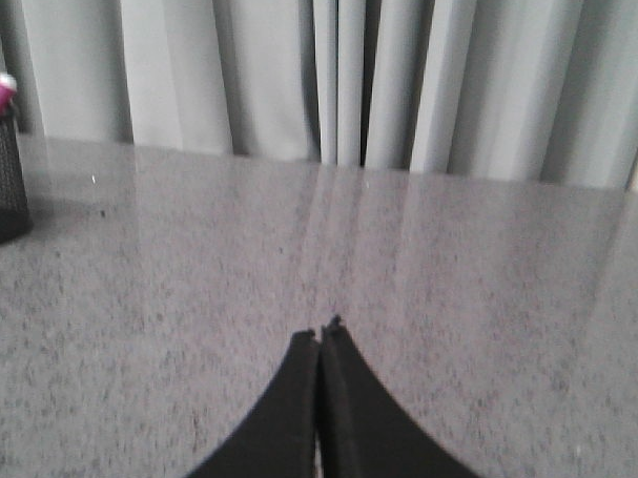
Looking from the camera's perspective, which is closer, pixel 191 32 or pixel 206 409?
pixel 206 409

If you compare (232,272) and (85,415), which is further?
(232,272)

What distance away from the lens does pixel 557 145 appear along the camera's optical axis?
64.5 cm

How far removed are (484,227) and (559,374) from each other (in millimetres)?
214

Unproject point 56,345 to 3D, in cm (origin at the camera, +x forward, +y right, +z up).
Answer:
(28.9, -14.5, -5.8)

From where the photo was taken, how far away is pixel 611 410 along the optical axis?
268 mm

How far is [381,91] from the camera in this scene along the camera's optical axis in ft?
2.081

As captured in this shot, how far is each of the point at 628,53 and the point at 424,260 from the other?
1.229 ft

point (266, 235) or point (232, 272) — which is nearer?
point (232, 272)

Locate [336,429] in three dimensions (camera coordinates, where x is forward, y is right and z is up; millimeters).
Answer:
(76, 3, -28)

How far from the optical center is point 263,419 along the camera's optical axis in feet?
0.256

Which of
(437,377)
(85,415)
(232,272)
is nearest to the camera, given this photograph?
(85,415)

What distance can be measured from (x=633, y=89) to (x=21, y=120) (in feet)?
2.504

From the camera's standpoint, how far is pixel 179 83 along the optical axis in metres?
0.635

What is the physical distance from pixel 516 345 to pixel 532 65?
40.3 cm

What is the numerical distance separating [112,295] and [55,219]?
0.488ft

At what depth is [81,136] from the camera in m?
0.682

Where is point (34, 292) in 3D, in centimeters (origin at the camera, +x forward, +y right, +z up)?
(33.4, -18.2, -3.4)

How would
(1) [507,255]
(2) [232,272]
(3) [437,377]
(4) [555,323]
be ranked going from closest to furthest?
1. (3) [437,377]
2. (4) [555,323]
3. (2) [232,272]
4. (1) [507,255]

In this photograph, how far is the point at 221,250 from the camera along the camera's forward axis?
40.5cm

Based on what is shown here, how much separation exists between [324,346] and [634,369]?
27.3cm

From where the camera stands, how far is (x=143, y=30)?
61.7 centimetres

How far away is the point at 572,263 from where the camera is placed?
0.423 m
